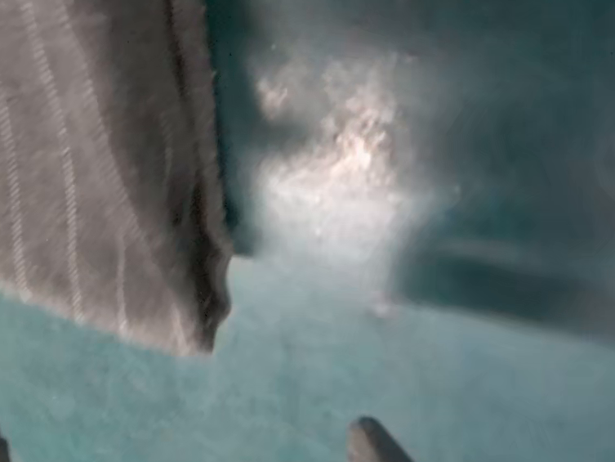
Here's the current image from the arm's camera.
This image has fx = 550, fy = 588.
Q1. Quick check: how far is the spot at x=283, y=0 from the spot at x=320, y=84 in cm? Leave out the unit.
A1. 1.6

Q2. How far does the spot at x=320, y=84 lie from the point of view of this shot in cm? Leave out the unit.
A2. 10.1

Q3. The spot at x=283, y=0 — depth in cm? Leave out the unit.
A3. 9.3

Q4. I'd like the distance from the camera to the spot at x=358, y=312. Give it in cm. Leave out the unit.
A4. 12.9

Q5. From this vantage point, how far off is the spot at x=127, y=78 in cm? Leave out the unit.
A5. 8.1

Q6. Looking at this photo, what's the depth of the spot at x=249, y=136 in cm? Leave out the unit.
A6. 11.0

